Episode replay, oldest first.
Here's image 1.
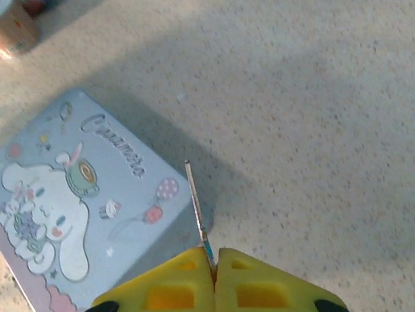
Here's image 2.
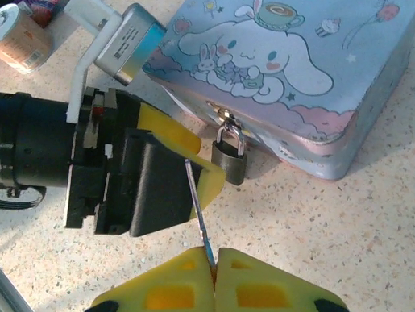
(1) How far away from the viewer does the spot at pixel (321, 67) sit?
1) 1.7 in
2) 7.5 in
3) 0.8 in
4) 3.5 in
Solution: 2
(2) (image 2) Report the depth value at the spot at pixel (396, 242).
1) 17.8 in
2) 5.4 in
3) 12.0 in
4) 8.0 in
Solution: 4
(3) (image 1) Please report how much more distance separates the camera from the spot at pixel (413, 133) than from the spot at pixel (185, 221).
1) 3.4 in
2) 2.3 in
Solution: 2
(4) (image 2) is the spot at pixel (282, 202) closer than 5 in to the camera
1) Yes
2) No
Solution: 2
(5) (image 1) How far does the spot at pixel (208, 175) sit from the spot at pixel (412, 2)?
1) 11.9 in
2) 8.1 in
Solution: 1
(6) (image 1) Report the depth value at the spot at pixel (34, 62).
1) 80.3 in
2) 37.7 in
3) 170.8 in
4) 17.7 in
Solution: 4
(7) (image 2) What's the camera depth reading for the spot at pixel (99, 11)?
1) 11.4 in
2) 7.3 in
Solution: 2
